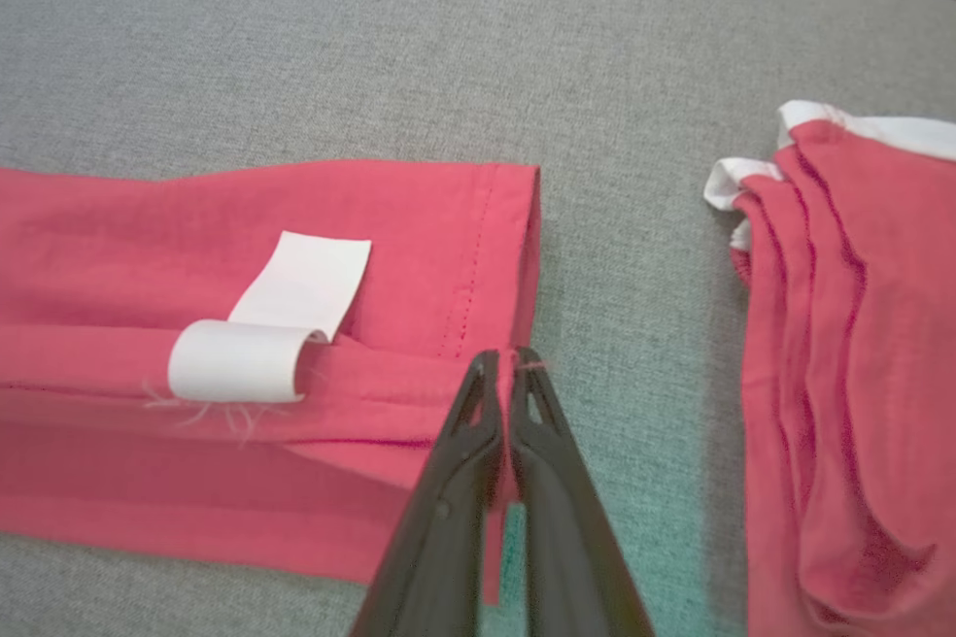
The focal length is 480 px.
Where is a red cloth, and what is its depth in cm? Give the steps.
Position in the image: (52, 271)
Endpoints: (208, 176), (208, 559)
Size in the image = 559 - 176 = 383 px
Real size ≈ 11.1 cm
Distance from the camera = focal length × real size / size in the image = 480 × 11.1 / 383 = 13.9 cm
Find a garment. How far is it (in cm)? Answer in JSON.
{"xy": [929, 256], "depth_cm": 11.5}
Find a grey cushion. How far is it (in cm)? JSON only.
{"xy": [147, 57], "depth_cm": 18.8}
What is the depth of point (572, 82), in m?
0.173
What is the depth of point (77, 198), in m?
0.144
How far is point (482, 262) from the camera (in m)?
0.125
